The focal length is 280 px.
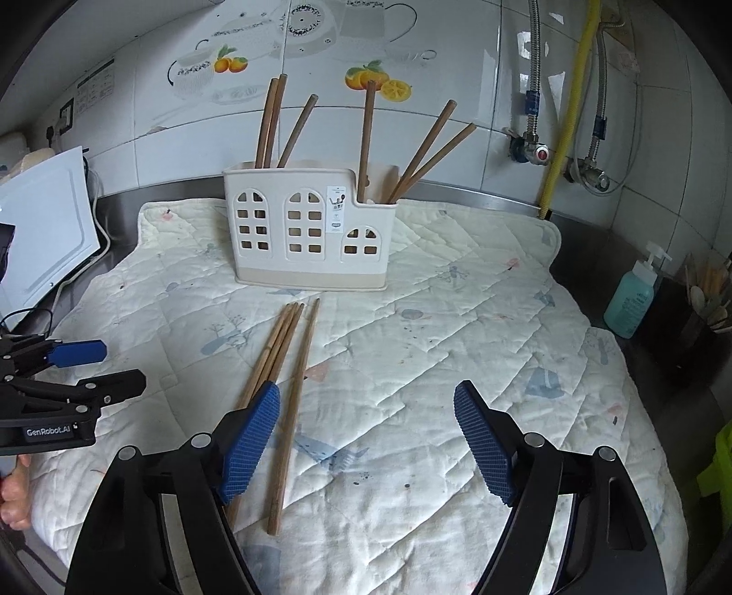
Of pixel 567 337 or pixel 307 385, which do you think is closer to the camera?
pixel 307 385

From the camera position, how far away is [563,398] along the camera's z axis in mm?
211

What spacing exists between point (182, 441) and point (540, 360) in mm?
336

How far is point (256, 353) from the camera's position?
24.0 centimetres

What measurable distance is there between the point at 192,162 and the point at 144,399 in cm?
41.9

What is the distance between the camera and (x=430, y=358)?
0.833 feet

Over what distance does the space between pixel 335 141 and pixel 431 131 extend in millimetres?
228

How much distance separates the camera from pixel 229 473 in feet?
0.21

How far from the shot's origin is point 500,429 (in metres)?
0.08

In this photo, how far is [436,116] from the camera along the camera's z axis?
0.34 meters

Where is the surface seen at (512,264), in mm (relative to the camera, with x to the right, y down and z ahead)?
(252, -80, 430)

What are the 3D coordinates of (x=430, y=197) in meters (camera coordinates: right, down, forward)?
(0.099, -0.174, 0.398)

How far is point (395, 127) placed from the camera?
0.36 meters

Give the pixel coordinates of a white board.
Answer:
(46,229)

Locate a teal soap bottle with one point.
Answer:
(636, 298)

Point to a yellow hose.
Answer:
[573,105]

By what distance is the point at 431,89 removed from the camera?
315 millimetres

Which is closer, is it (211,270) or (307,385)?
(307,385)

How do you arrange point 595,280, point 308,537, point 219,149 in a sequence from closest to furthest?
point 308,537
point 219,149
point 595,280

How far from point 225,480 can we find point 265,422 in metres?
0.04
